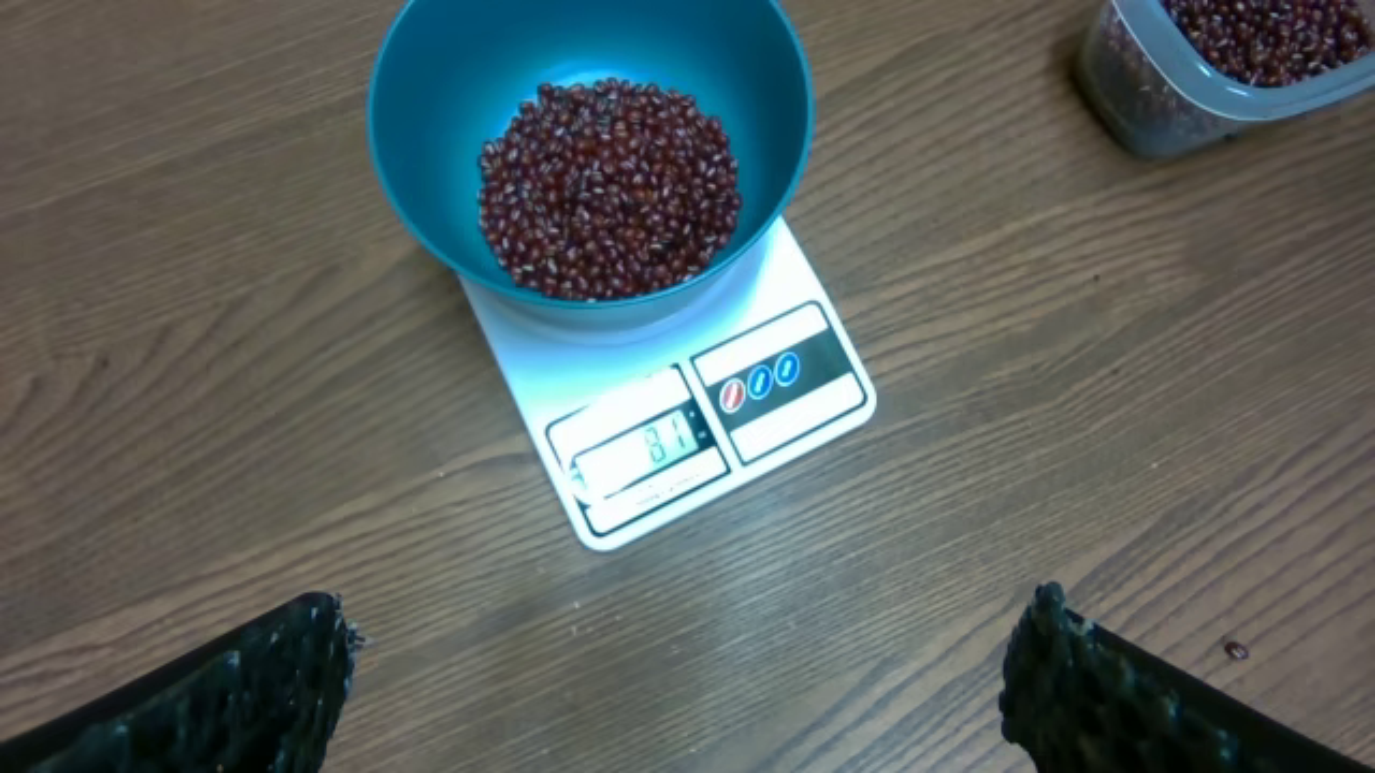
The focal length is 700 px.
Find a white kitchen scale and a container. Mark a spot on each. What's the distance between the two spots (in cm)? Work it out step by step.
White kitchen scale: pixel (675, 406), depth ≈ 31.8 cm
Container: pixel (1171, 106), depth ≈ 32.9 cm
Gap across the image ≈ 27.6 cm
Depth gap = 32.9 - 31.8 = 1.1 cm
Distance = sqrt(gap across the image^2 + depth gap^2) = sqrt(27.6^2 + 1.1^2) = 27.6 cm
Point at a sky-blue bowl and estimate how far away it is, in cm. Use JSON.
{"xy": [469, 52], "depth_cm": 29.9}
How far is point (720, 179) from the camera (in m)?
0.31
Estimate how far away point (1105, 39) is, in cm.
34.6
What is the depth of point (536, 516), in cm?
32.3
